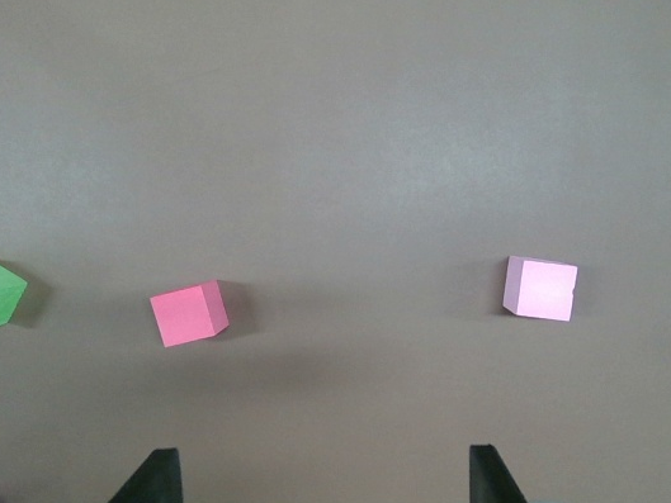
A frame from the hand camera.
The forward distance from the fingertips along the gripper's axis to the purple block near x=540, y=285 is 37.3 cm.
